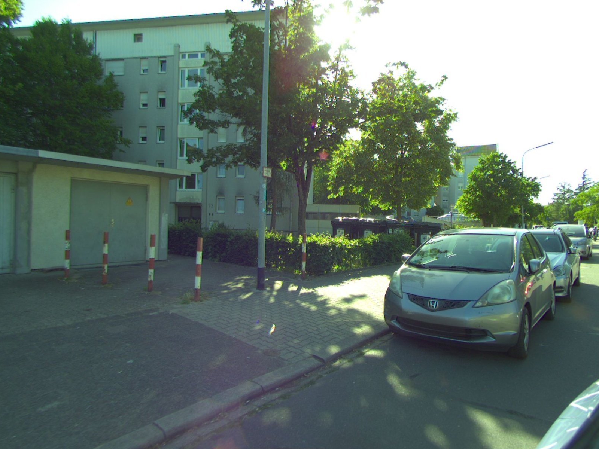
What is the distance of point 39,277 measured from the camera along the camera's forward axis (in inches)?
316

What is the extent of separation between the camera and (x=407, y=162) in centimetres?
2154

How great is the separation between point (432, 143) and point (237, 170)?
46.4 ft

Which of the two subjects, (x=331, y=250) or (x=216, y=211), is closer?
(x=331, y=250)

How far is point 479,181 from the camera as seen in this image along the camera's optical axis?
30.2m

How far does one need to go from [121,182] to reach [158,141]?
67.0 ft

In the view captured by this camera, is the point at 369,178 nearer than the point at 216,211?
Yes

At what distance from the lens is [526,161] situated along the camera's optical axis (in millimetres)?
36021

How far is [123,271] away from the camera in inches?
361

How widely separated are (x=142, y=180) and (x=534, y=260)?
9735 millimetres

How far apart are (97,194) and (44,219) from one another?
1.43 meters

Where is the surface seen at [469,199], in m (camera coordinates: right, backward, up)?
(14.04, -31.33, 1.99)

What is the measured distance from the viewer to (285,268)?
10581mm

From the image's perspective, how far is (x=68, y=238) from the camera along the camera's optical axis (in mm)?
9344

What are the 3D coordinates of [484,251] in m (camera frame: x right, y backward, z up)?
(3.44, -7.07, -0.48)

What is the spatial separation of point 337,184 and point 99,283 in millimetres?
16954

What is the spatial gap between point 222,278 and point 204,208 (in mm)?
20601

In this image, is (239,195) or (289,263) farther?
(239,195)

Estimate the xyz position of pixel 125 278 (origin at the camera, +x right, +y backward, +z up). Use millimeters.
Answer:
(-3911, -8236, -1176)

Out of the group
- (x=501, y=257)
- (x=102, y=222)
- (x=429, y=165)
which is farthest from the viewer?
(x=429, y=165)

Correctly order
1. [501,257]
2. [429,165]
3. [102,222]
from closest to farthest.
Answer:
[501,257] → [102,222] → [429,165]

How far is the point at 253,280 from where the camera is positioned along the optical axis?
832 centimetres

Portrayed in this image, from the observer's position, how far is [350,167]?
2223 cm
